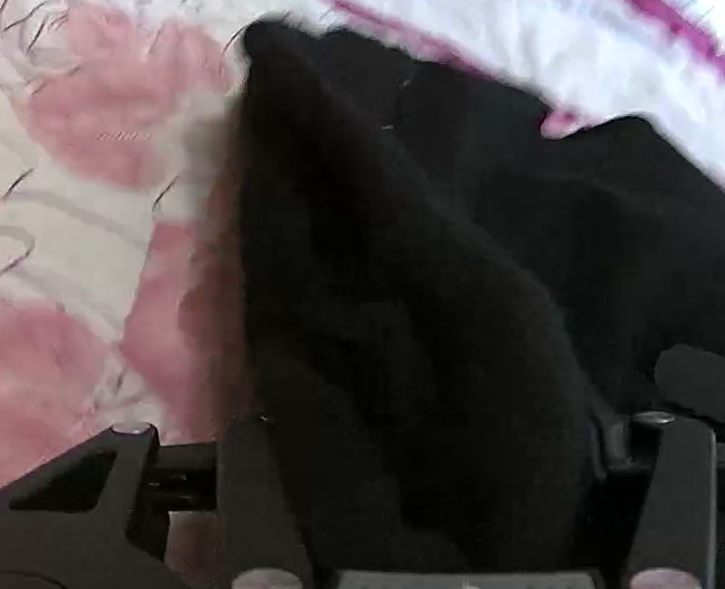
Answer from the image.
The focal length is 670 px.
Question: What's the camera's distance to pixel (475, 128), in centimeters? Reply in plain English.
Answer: Roughly 20.8 cm.

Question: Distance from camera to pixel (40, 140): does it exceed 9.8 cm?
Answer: yes

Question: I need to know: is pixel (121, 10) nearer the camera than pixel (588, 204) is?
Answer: no

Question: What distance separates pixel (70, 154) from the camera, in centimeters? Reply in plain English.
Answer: About 18.1 cm from the camera.

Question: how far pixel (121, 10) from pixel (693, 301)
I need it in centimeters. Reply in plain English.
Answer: About 22.1 cm.

